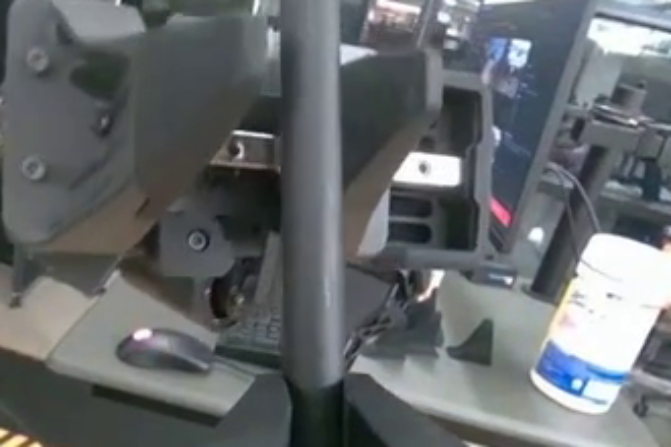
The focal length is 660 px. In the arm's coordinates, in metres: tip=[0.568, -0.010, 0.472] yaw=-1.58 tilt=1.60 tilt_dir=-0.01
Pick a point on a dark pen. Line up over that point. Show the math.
Dark pen: pixel (310, 163)
Where the gripper would land: (324, 398)
Gap right in the picture ≈ -0.012 m
Gap up in the picture ≈ 0.003 m
Picture right, in the arm's axes = (cos(yaw), sin(yaw)) = (cos(-1.58), sin(-1.58)) = (-0.009, -1.000)
Picture up, in the arm's axes = (-sin(yaw), cos(yaw)) = (1.000, -0.009)
Move = gap right × picture right + gap up × picture up = -0.012 × (-0.009, -1.000) + 0.003 × (1.000, -0.009) = (0.003, 0.012) m
Goal = tip + move = (0.568, -0.010) + (0.003, 0.012) = (0.571, 0.002) m
Distance to move = √(0.003² + 0.012²) = 0.012 m
Lined up already (within 0.02 m)? 0.012 < 0.02, so yes
